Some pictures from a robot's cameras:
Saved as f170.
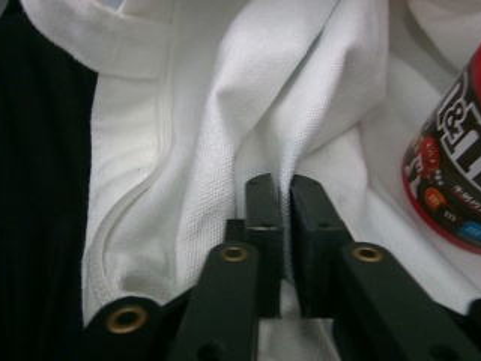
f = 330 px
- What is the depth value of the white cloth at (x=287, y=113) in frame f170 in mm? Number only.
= 102
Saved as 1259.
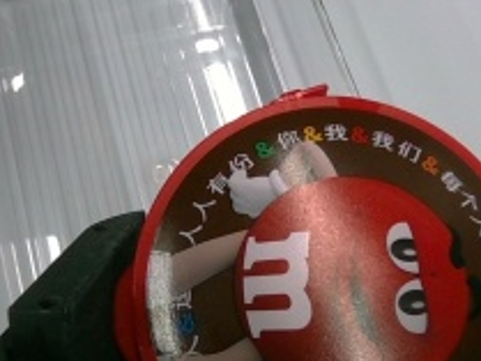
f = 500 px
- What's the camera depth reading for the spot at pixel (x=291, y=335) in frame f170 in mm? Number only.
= 91
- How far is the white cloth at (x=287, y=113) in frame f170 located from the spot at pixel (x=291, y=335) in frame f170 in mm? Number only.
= 66
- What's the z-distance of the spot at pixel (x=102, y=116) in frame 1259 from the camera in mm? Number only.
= 269
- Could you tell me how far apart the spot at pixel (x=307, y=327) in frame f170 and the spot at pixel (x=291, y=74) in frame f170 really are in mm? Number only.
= 77
